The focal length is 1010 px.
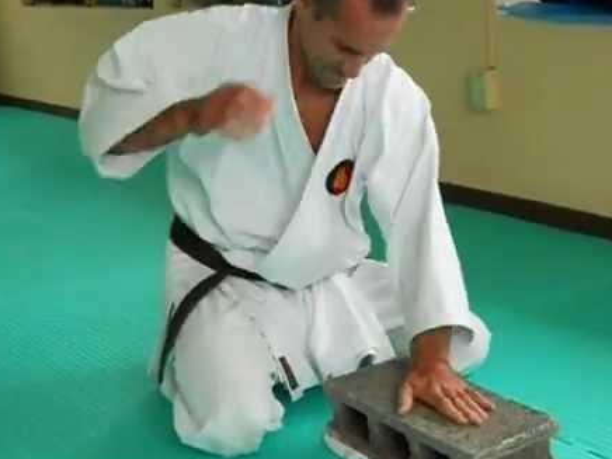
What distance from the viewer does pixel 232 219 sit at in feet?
7.01

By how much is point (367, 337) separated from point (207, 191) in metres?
0.49

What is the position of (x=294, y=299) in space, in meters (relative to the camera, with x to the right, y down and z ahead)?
(-0.03, 0.16, 2.24)

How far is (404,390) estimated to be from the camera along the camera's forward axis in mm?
1932

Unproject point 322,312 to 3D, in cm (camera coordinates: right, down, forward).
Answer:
(4, 18, 225)

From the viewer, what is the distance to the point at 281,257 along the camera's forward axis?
212 centimetres

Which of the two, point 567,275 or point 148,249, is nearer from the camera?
point 567,275

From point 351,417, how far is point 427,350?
0.21 m

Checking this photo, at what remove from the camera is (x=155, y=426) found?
86.4 inches

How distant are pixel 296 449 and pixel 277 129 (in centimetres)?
65

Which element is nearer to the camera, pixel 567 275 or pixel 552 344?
pixel 552 344

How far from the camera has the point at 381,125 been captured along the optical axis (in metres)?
2.06

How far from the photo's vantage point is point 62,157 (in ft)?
18.2

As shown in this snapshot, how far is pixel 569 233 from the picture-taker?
3469 millimetres

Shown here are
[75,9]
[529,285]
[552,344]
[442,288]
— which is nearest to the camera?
[442,288]

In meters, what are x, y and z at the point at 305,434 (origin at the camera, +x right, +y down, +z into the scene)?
(0.00, 0.43, 2.12)

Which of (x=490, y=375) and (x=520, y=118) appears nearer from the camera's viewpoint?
(x=490, y=375)

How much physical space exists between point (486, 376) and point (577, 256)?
1.01 metres

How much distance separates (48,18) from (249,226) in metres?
5.37

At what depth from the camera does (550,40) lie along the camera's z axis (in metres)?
3.48

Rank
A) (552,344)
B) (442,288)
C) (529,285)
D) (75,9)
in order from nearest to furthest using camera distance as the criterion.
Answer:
(442,288)
(552,344)
(529,285)
(75,9)

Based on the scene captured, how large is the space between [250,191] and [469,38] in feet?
6.43

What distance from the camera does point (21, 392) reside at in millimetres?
2411
